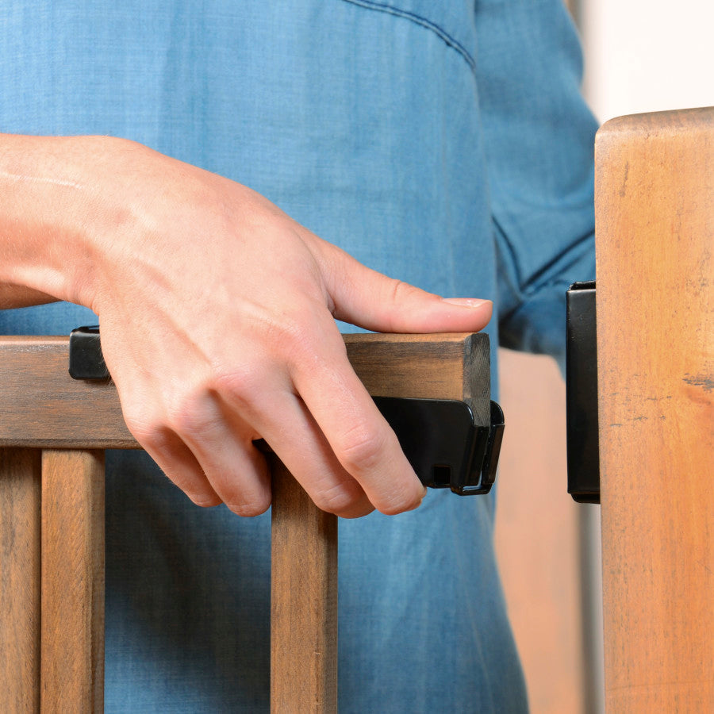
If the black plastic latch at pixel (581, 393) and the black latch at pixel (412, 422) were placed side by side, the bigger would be the black latch.
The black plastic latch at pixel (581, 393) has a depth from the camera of 39.6 cm.
